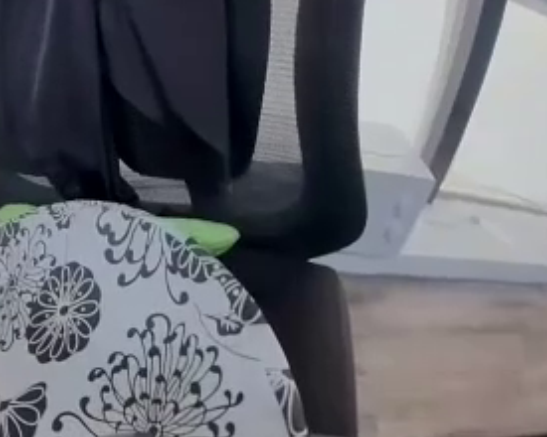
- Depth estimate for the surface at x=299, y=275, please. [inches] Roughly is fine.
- About 10 in.
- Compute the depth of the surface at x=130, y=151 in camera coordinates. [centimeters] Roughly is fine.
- About 23 cm.
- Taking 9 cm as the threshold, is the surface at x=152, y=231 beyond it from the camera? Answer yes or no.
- Yes.
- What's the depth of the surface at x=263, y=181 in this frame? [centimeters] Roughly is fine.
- About 23 cm.
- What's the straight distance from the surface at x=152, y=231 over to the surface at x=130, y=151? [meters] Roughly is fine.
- About 0.07 m.
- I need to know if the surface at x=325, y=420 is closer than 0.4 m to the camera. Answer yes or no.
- Yes.
